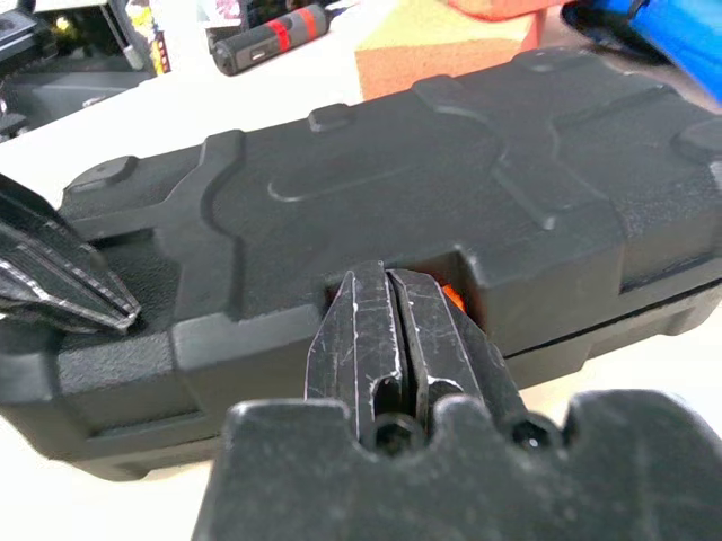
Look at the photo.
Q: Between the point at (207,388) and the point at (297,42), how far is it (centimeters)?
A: About 44.4cm apart.
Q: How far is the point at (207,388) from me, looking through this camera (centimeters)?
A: Close to 11.1cm.
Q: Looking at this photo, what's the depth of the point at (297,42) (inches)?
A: Its depth is about 18.3in.
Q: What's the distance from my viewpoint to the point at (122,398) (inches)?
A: About 4.4in from the camera.
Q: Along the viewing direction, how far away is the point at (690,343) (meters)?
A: The point at (690,343) sits about 0.146m away.
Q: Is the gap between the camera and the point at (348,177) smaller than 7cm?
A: No.
